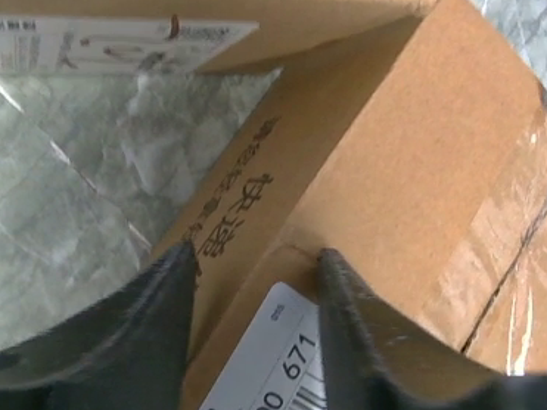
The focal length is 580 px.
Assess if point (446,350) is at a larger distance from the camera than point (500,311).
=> no
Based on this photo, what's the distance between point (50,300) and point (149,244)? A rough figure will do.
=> 4 centimeters
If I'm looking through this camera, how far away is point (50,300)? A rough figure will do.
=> 21 centimeters
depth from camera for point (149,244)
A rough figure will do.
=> 22 centimeters
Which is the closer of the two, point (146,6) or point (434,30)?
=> point (146,6)
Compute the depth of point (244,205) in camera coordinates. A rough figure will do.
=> 17 centimeters
